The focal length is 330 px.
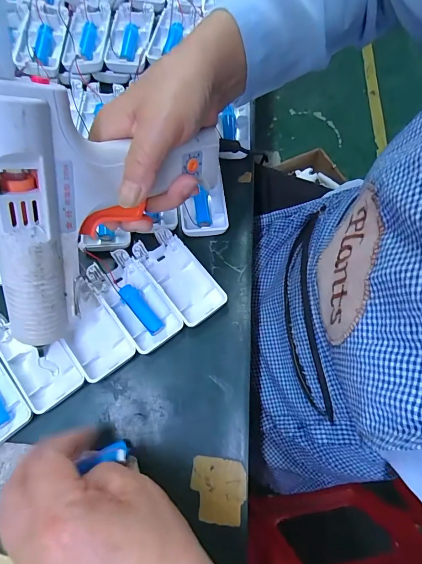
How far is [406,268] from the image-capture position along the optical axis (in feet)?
0.625

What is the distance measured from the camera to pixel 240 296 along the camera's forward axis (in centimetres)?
29.9

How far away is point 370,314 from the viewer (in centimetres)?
22.5

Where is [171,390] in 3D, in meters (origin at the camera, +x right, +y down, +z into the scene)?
(-0.033, 0.090, 0.269)

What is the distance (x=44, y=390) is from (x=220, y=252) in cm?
19.2

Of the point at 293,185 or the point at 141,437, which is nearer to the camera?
the point at 141,437

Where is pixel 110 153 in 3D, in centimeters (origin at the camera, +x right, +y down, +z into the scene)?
(-6.3, -8.0, 20.7)

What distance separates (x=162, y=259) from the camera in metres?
0.311

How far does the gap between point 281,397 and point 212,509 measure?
0.158 m

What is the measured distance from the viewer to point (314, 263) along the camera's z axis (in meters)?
0.341

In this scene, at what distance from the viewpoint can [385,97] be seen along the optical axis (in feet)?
4.049

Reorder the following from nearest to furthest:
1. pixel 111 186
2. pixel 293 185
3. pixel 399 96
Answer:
pixel 111 186
pixel 293 185
pixel 399 96

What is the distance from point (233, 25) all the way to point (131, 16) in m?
0.231

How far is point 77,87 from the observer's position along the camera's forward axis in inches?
14.31

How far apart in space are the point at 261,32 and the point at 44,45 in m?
0.261

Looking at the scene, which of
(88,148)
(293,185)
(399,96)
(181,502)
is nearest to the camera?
(88,148)

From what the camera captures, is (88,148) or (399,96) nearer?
(88,148)

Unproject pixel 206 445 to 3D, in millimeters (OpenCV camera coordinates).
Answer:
(-4, 130, 256)

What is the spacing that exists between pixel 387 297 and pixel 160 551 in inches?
7.48

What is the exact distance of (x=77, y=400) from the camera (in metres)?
0.263

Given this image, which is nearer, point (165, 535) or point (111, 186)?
point (165, 535)

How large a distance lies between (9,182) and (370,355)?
24.3 cm

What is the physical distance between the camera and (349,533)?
0.888 meters
